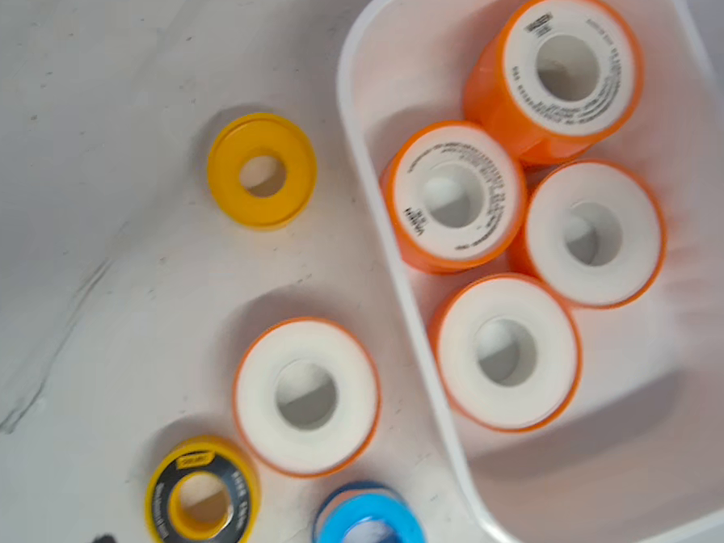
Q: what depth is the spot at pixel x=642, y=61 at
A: 0.288 m.
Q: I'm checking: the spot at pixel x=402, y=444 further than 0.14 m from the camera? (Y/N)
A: Y.
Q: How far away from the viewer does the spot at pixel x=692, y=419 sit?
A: 0.304 m.
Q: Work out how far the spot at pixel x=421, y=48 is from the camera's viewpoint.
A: 0.294 m.
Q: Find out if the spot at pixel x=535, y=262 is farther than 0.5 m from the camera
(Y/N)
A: N.
